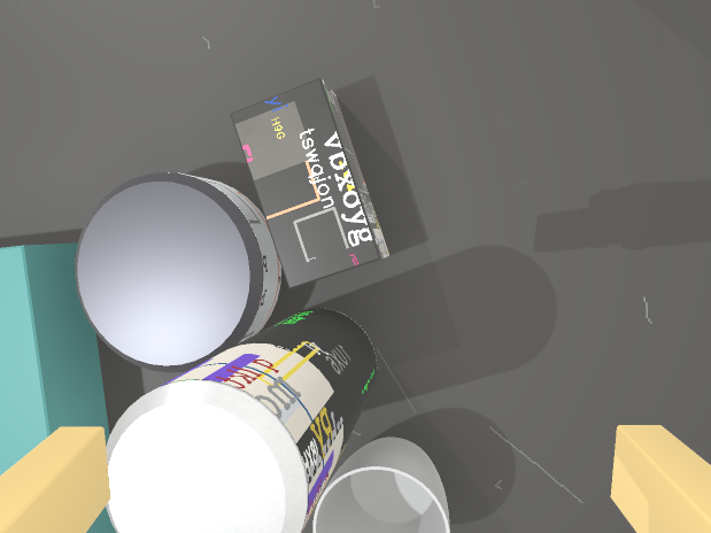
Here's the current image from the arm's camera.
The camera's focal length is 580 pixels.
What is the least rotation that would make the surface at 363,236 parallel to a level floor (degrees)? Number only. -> 1
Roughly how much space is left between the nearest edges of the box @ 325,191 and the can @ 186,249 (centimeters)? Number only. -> 0.6
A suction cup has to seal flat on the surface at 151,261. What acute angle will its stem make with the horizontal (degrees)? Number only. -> 90
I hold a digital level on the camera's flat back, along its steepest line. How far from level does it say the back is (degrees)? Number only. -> 10
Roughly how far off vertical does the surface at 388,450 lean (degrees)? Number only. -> 5
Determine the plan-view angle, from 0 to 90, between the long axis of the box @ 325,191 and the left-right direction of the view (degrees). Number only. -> 71
